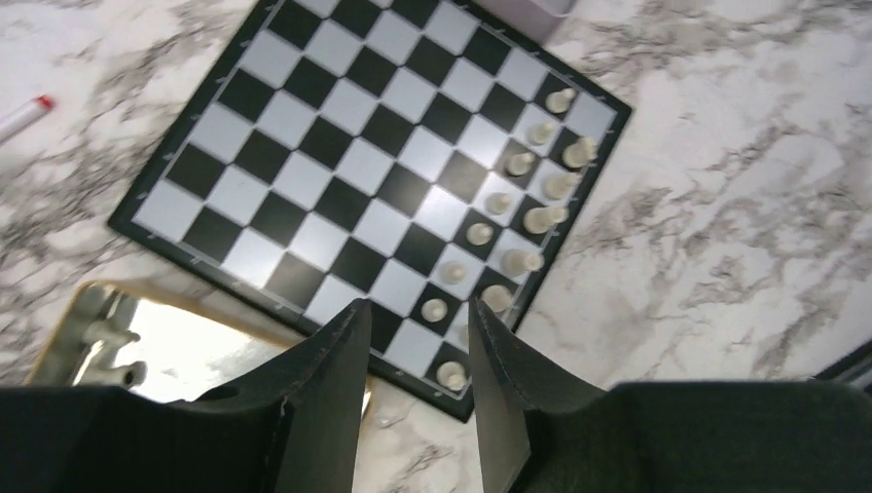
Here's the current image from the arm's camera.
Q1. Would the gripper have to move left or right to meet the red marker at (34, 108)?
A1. Left

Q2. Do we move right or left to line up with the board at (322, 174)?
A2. Left

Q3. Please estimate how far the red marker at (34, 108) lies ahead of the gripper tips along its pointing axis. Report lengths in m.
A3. 0.185 meters

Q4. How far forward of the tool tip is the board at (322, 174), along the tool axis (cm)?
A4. 16.3 centimeters

